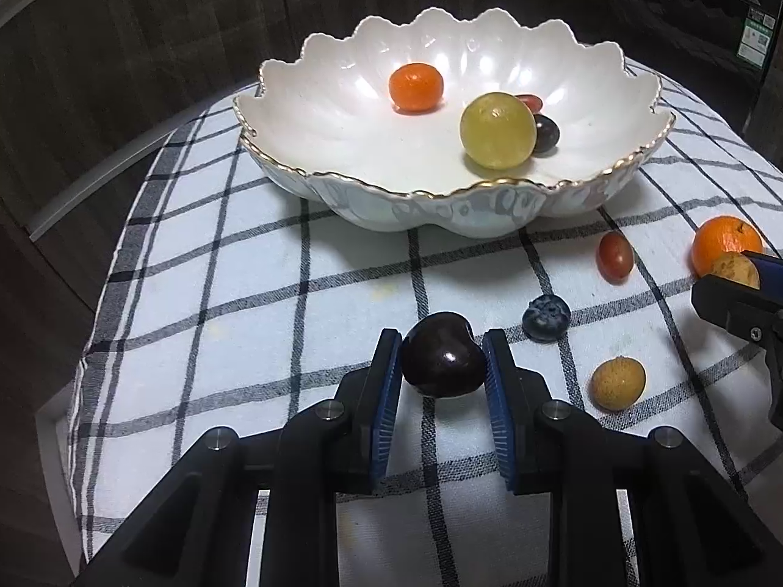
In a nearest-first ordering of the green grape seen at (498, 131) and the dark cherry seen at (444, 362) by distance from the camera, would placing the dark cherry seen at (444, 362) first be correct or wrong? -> correct
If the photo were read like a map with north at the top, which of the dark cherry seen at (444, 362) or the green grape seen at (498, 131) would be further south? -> the dark cherry
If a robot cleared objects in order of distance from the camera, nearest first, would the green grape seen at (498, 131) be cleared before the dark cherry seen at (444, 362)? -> no
